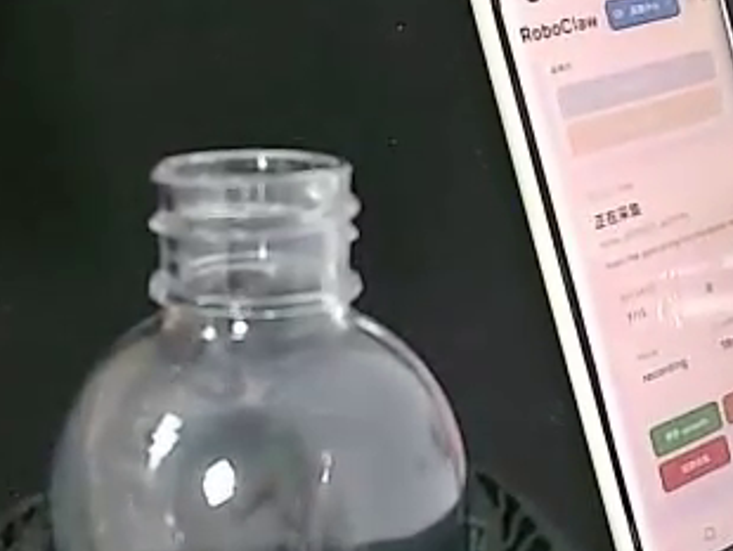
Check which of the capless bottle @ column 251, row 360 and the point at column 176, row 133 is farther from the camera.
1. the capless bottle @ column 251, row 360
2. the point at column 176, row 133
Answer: 2
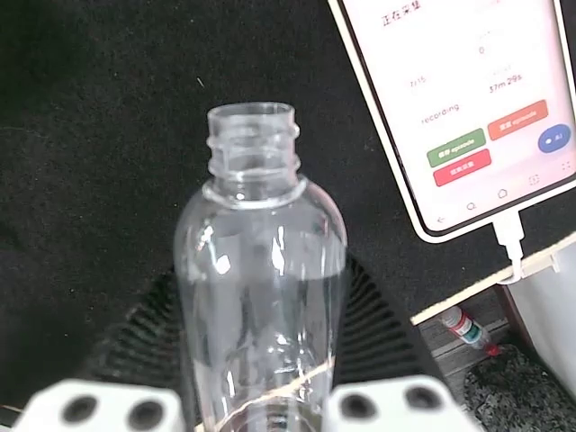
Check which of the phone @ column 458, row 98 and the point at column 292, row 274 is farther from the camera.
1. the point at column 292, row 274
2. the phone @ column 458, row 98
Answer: 2
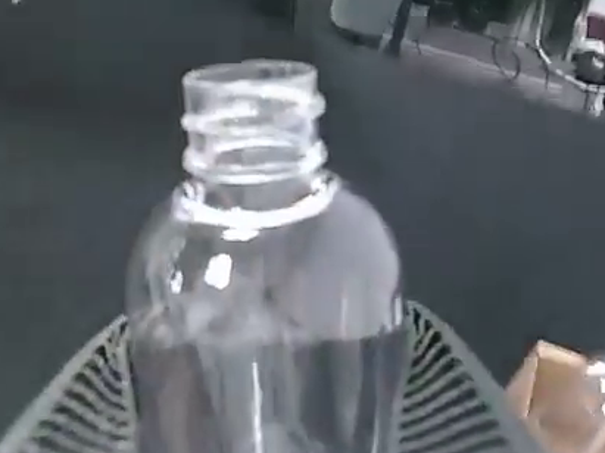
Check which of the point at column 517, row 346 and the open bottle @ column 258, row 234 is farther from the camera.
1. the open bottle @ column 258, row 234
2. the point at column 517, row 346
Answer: 2
